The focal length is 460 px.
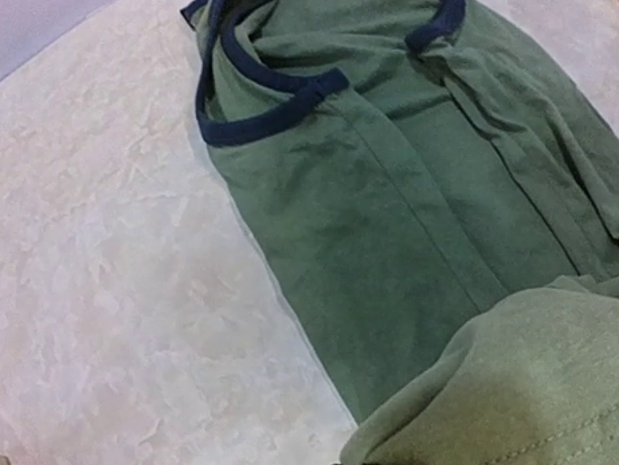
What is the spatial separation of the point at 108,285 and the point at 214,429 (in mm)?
137

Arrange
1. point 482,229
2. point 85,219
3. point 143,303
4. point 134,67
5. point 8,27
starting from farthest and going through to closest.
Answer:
point 8,27 > point 134,67 > point 85,219 > point 143,303 > point 482,229

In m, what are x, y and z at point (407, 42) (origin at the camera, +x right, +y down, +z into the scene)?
(0.067, -0.135, 0.298)

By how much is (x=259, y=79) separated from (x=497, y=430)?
30.3 cm

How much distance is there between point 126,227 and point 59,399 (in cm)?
14.8

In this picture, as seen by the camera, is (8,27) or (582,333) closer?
(582,333)

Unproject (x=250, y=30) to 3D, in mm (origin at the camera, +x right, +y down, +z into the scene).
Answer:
(-50, -164, 346)

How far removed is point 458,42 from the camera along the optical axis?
31.4cm

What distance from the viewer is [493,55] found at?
0.29 meters

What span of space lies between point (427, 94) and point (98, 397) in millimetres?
327

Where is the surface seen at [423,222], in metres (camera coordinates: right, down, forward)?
(0.071, -0.006, 0.280)

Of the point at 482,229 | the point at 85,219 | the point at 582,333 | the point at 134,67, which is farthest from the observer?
the point at 134,67

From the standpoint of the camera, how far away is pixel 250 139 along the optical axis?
31.5cm

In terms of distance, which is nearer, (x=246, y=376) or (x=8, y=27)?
(x=246, y=376)

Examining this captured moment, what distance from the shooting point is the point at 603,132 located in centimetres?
27.6

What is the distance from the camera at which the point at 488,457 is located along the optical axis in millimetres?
81

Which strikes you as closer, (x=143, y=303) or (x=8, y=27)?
(x=143, y=303)

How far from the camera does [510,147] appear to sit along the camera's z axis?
285mm

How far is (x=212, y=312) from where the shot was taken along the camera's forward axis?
30.4cm

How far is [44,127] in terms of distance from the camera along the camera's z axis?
0.40 meters

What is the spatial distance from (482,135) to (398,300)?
0.13 meters

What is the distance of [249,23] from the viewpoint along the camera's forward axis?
0.35 meters

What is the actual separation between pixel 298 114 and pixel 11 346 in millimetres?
310
